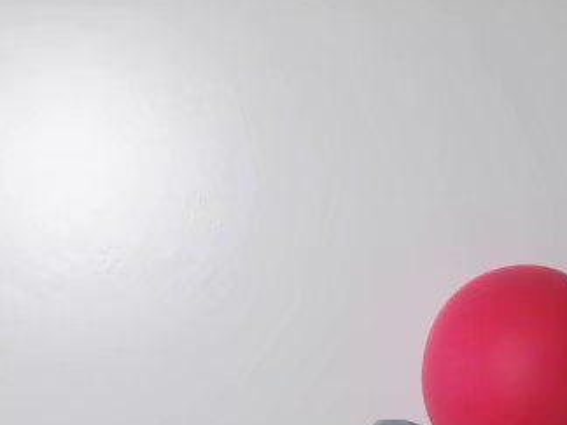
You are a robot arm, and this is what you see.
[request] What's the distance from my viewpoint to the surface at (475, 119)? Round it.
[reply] 31 cm
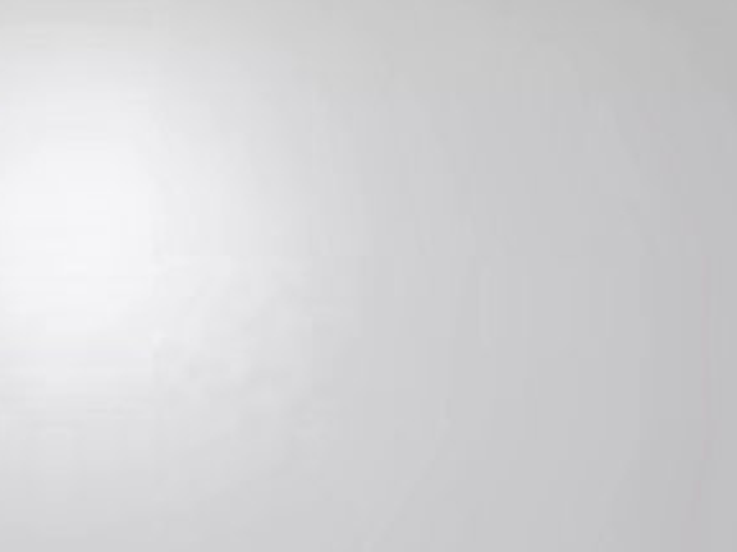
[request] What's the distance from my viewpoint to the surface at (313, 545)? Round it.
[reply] 30 cm
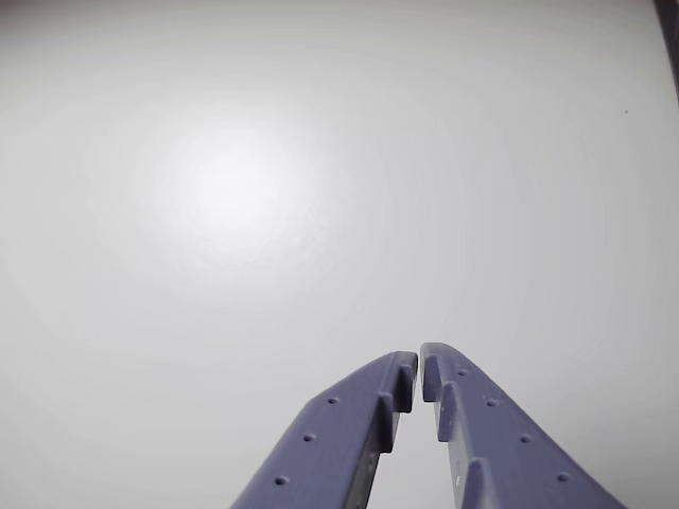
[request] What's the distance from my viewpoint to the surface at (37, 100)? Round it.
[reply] 31 cm
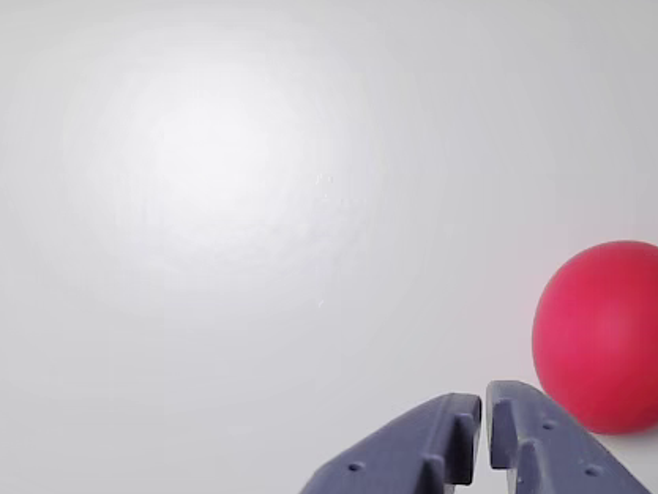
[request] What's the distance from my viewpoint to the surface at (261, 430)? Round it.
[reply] 30 cm
